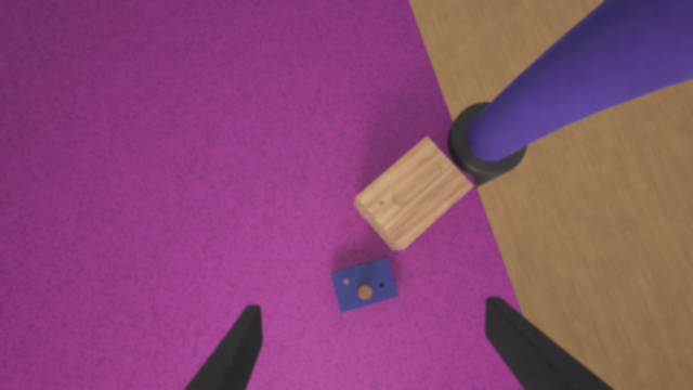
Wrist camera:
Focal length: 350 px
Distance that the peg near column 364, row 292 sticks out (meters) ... 0.03 m
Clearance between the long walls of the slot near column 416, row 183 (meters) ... 0.02 m
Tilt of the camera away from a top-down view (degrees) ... 10 degrees
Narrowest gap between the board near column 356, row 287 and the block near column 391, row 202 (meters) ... 0.01 m
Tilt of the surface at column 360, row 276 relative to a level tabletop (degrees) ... 0 degrees
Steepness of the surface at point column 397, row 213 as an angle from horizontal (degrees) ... 0 degrees
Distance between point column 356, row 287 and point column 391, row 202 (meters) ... 0.10 m
